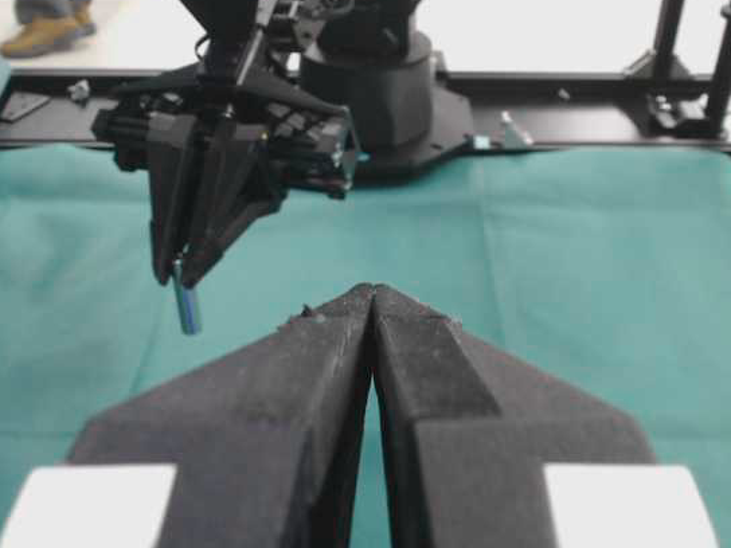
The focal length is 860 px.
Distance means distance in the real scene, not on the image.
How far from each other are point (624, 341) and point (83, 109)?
51.8 cm

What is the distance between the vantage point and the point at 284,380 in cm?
7.4

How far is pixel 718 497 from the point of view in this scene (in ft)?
1.423

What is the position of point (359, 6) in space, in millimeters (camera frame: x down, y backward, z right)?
(-198, -631, -4)

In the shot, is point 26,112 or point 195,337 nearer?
point 195,337

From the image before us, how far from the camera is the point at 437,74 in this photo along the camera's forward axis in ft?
2.635

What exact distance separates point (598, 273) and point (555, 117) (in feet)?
0.800

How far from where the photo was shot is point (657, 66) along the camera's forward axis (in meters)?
0.814

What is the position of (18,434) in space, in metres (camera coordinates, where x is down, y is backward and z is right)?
(0.087, -0.459, -0.187)

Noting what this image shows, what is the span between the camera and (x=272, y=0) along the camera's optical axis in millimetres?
410

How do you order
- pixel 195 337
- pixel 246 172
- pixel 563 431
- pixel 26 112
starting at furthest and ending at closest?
pixel 26 112 → pixel 195 337 → pixel 246 172 → pixel 563 431

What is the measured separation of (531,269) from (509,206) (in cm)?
7.9

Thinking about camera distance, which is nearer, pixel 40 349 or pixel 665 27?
pixel 40 349

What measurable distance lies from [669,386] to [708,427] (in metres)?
0.034

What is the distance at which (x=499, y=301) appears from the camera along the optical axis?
0.548 m

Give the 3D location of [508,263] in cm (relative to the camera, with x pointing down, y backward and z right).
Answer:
(-0.7, -58.1, 9.7)

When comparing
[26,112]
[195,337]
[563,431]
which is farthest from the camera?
[26,112]

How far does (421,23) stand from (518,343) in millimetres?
316

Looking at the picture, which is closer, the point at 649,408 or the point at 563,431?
the point at 563,431

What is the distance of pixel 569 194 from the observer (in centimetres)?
65.2

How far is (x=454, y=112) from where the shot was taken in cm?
73.2

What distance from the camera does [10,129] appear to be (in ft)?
2.395

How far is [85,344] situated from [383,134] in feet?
0.929
